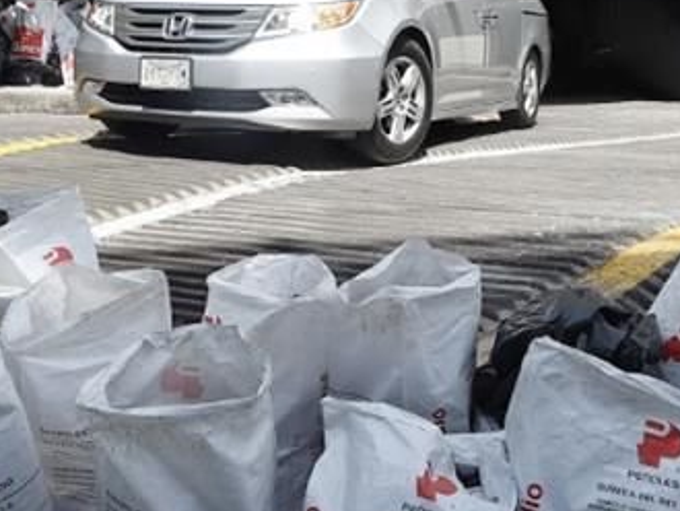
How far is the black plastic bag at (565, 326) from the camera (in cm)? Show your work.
Edge pixels: (471, 387), (656, 324)
Real size ≈ 39.7 cm
Size in pixels = √((656 - 471)² + (387 - 324)²) = 195 px
Focal length ≈ 1000 px
Depth = focal length × real size / size in pixels = 1000 × 39.7 / 195 = 203.6 cm
